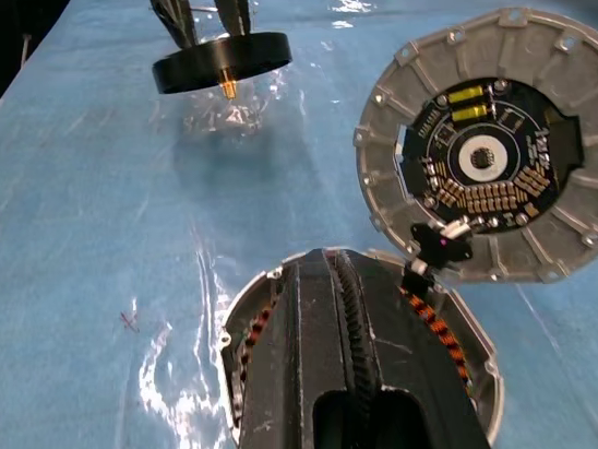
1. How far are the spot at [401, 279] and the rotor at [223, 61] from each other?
~5.6 in
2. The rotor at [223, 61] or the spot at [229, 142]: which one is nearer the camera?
The rotor at [223, 61] sits closer.
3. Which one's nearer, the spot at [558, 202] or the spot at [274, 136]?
Should be the spot at [558, 202].
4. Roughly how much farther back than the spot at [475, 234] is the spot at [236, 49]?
My estimate is 2.6 in.
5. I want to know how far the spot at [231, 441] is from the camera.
Somewhere near 6.2 in.
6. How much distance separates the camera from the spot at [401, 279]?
It's about 7.0 in away.
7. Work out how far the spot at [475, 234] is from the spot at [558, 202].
The distance is about 1.1 in.
